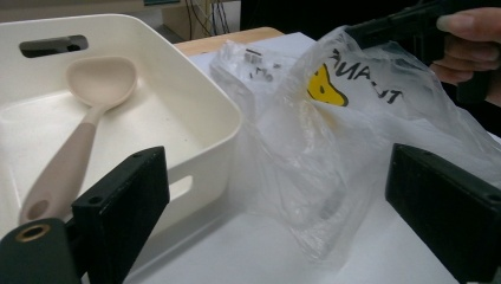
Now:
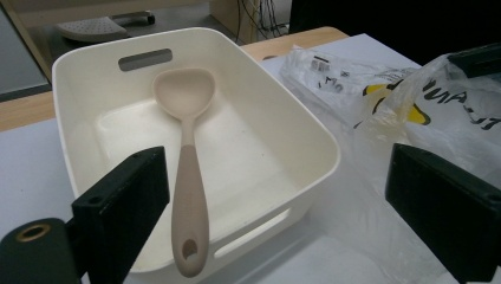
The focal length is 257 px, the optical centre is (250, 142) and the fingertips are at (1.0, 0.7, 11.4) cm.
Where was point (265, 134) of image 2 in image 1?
[187, 119]
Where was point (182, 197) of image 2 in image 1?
[54, 164]
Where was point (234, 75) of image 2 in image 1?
[155, 61]
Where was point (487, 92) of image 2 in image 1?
[381, 63]
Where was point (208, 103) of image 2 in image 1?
[128, 91]
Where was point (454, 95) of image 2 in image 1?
[360, 70]
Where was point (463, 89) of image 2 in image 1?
[363, 62]
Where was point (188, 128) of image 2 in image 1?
[94, 111]
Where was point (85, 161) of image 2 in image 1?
out of view
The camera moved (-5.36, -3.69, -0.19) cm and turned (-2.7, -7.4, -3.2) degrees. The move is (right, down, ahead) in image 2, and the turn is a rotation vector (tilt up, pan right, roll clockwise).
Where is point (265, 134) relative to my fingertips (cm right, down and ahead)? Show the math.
In image 1: (187, 119)
Lens distortion: small
Without the rotation = (187, 119) rotated by (2.7, 7.4, 3.2) degrees = (223, 105)
Disparity in x = 223 - 265 = -42 px
Pixels from centre = 223 - 250 = -27 px
Depth = (focal length × move right - pixels from centre × move ahead) / disparity = (257 × (-5.36) - (-27) × (-0.19)) / (-42) = (-1377.52 - 5.13) / (-42) = -1382.65 / (-42) = 32.9 cm
Right of the camera = (x - centre x) × depth / focal length = (265 - 250) × 32.9 / 257 = 1.9 cm
Down from the camera = (y - centre y) × depth / focal length = (134 - 142) × 32.9 / 257 = -1.0 cm
Offset = (right, down, depth) - fingertips = (1.9, -1.0, 32.9) - (1.0, 0.7, 11.4) = (0.9, -1.7, 21.5) cm
Would closing now pinch that exact spot? no
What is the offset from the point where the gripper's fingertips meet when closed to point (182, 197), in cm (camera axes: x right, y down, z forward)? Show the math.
In image 1: (54, 164)
Lens distortion: small
Without the rotation = (54, 164) rotated by (2.7, 7.4, 3.2) degrees = (102, 141)
Disparity in x = 102 - 182 = -80 px
Pixels from centre = 102 - 250 = -148 px
Depth = (focal length × move right - pixels from centre × move ahead) / disparity = (257 × (-5.36) - (-148) × (-0.19)) / (-80) = (-1377.52 - 28.12) / (-80) = -1405.64 / (-80) = 17.6 cm
Right of the camera = (x - centre x) × depth / focal length = (182 - 250) × 17.6 / 257 = -4.7 cm
Down from the camera = (y - centre y) × depth / focal length = (197 - 142) × 17.6 / 257 = 3.8 cm
Offset = (right, down, depth) - fingertips = (-4.7, 3.8, 17.6) - (1.0, 0.7, 11.4) = (-5.7, 3.1, 6.2) cm
Would closing now pinch that exact spot? no
